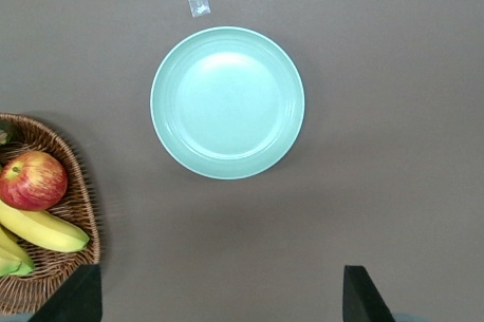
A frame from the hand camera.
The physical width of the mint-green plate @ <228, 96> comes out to 20cm.
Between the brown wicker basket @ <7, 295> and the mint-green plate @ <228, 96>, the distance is 41cm.
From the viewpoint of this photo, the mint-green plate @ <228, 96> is 54cm away.
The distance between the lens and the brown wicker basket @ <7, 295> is 56cm.
